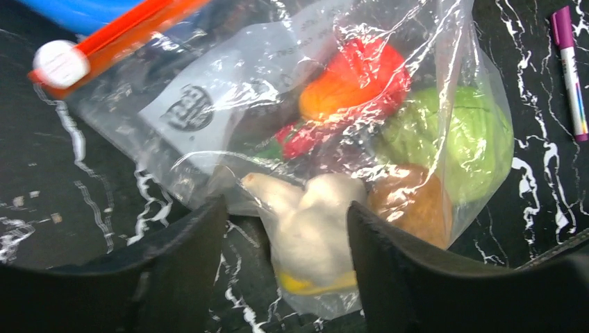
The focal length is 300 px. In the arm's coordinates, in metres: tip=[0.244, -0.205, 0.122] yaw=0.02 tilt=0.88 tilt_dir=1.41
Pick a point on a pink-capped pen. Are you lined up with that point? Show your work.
Pink-capped pen: pixel (571, 77)
Spot straight below the gripper: (268, 195)
Offset right in the image ≈ 0.327 m
Offset up in the image ≈ 0.114 m
Image right, in the arm's axes = (cos(yaw), sin(yaw)) = (cos(0.02), sin(0.02)) = (1.000, 0.020)
Image up, in the arm's axes = (-sin(yaw), cos(yaw)) = (-0.020, 1.000)
Move = offset right × image right + offset up × image up = 0.327 × (1.000, 0.020) + 0.114 × (-0.020, 1.000) = (0.325, 0.121) m
Goal = tip + move = (0.244, -0.205) + (0.325, 0.121) = (0.569, -0.084) m
Length of the move = √(0.325² + 0.121²) = 0.347 m
Lined up (within 0.02 m)? 0.347 ≥ 0.02, so no
